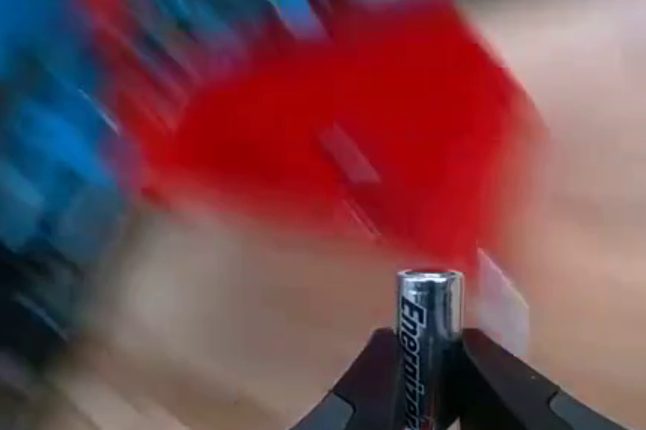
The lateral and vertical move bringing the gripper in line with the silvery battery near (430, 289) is 0.1 inches left and 0.8 inches up.
